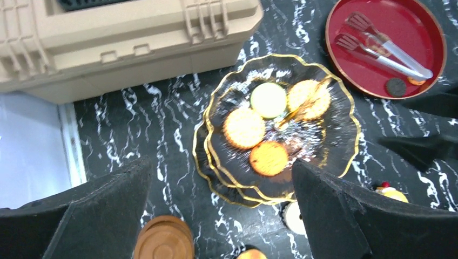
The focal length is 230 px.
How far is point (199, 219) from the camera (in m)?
0.484
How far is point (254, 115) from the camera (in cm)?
27.6
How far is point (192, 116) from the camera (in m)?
0.524
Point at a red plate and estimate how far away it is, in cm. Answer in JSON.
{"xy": [401, 18], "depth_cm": 61.0}
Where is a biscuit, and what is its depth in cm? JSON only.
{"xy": [269, 157], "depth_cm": 26.7}
